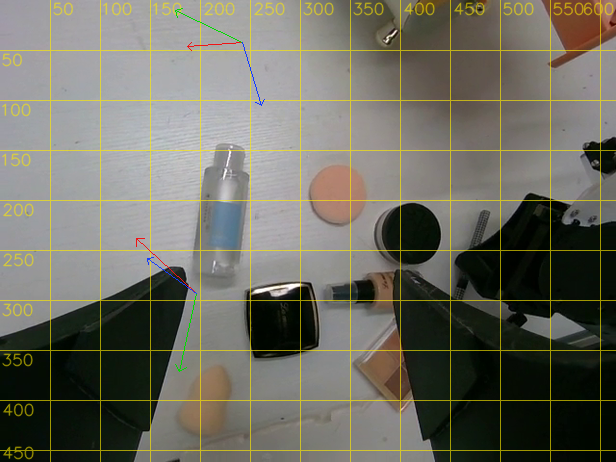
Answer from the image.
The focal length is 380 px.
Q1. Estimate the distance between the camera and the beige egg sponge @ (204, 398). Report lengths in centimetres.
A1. 31.8cm

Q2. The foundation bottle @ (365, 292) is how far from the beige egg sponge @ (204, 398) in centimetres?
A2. 17.1cm

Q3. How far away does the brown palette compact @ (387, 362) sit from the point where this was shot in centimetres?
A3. 38.0cm

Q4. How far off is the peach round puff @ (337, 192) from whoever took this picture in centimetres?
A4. 38.5cm

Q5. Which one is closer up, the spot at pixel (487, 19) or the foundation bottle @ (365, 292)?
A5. the foundation bottle @ (365, 292)

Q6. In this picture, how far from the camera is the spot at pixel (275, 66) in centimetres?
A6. 38.5cm

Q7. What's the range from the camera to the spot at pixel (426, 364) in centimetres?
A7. 10.9cm

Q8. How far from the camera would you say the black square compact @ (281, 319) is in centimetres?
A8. 34.7cm

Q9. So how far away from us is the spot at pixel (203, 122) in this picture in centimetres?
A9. 36.3cm

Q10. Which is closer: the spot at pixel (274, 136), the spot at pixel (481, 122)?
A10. the spot at pixel (274, 136)

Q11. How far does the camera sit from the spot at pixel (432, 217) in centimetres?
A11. 38.5cm

